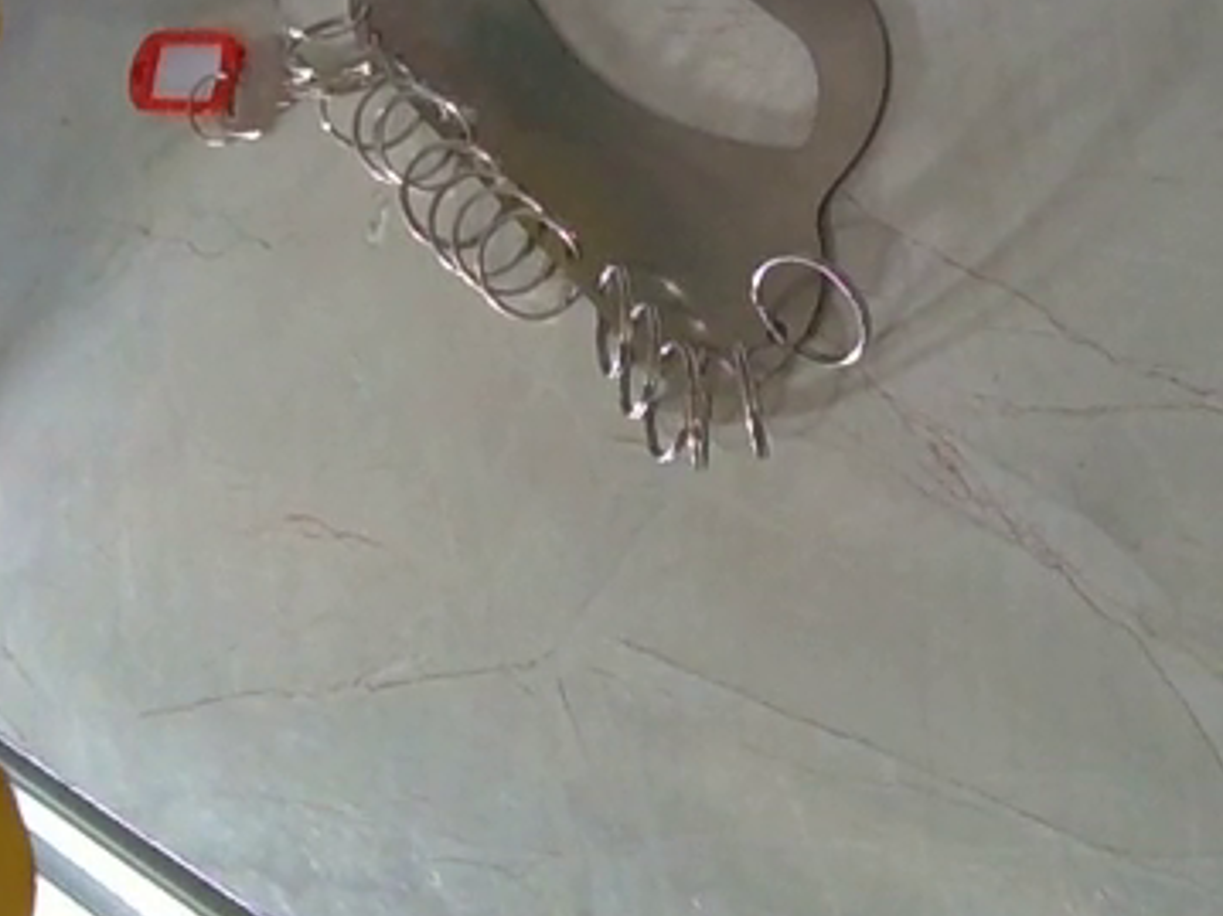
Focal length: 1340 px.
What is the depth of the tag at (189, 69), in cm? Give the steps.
Physical size ≈ 2.4 cm
Endpoints: (189, 28), (189, 117)
Apparent size = 117 − 28 = 89 px
Distance from the camera = focal length × physical size / apparent size = 1340 × 2.4 / 89 = 36.1 cm
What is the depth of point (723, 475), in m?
0.248
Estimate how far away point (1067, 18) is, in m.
0.217
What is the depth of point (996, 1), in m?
0.224
